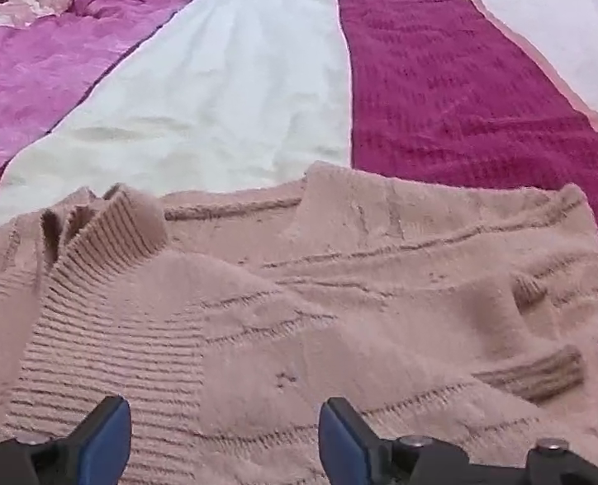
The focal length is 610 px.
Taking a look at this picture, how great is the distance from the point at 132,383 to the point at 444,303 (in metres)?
0.140

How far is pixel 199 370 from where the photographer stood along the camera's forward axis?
0.229m

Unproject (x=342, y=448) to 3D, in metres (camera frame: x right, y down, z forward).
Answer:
(0.009, 0.039, 0.114)

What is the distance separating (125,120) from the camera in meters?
0.537

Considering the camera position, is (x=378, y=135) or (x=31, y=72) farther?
(x=31, y=72)

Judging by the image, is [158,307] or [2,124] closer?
[158,307]

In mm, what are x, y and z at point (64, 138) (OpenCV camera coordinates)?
(-203, -92, 507)

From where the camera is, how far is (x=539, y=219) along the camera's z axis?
318mm

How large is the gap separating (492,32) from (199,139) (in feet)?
1.202

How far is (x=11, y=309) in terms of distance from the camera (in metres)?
0.300

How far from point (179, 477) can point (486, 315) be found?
14.2 cm

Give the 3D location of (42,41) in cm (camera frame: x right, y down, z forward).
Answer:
(-44.2, -36.1, 98.1)

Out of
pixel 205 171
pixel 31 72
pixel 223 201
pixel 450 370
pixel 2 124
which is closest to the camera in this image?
pixel 450 370

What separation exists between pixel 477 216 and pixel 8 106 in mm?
562

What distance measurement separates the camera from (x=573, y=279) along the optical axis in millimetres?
266

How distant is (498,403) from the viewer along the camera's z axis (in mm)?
185

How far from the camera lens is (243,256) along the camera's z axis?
1.103 ft

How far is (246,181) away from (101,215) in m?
0.147

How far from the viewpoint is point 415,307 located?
273 millimetres

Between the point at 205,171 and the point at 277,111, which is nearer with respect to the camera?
the point at 205,171

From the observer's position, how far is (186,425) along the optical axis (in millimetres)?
207

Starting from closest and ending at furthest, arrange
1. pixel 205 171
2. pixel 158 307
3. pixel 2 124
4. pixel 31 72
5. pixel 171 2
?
pixel 158 307 < pixel 205 171 < pixel 2 124 < pixel 31 72 < pixel 171 2

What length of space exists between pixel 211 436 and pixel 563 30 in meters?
0.615
